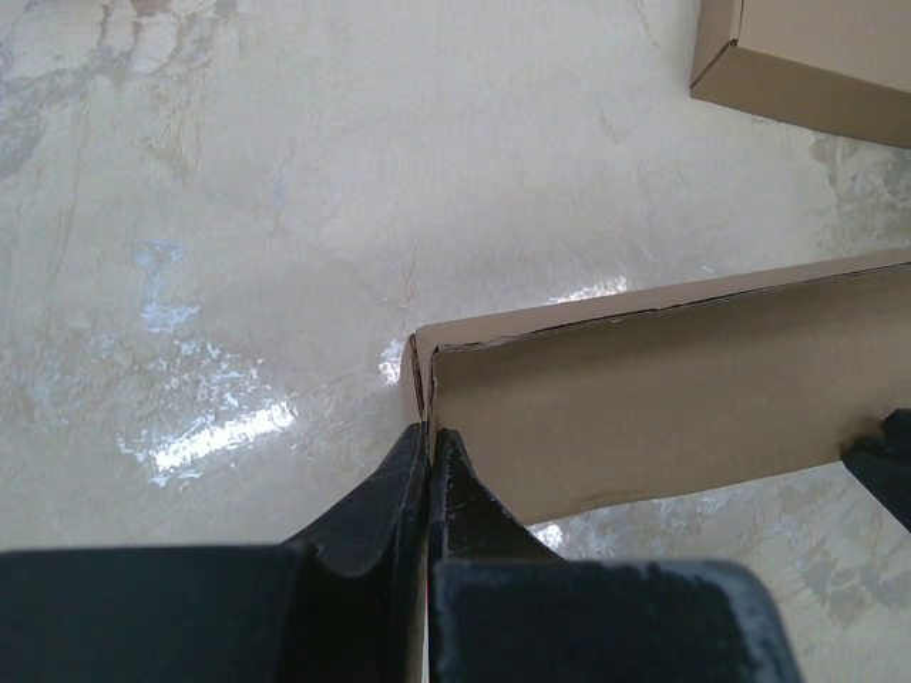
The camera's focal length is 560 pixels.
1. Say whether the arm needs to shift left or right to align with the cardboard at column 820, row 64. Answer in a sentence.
The side of the gripper that the cardboard at column 820, row 64 is on is the right.
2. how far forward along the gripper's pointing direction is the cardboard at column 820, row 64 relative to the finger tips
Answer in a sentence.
Along the tool axis, the cardboard at column 820, row 64 sits beyond the tool tip by 10.9 inches.
